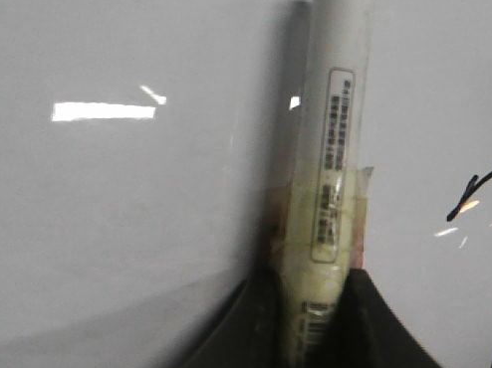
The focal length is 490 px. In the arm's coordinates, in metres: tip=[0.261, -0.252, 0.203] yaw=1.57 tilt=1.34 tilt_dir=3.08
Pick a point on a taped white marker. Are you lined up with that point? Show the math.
Taped white marker: at (335, 147)
Where the gripper would land if lowered vertically: (308, 306)
Gap right in the picture ≈ -0.008 m (measured parallel to the ground, though from here the point appears right of the landing spot)
Gap up in the picture ≈ 0.003 m
Picture right, in the arm's axes = (cos(yaw), sin(yaw)) = (cos(1.57), sin(1.57)) = (0.001, 1.000)
Picture up, in the arm's axes = (-sin(yaw), cos(yaw)) = (-1.000, 0.001)
Move = gap right × picture right + gap up × picture up = -0.008 × (0.001, 1.000) + 0.003 × (-1.000, 0.001) = (-0.003, -0.008) m
New position = tip + move = (0.261, -0.252) + (-0.003, -0.008) = (0.258, -0.260) m
Distance to move = √((-0.003)² + (-0.008)²) = 0.009 m
Lined up (within 0.02 m)? 0.009 < 0.02, so yes
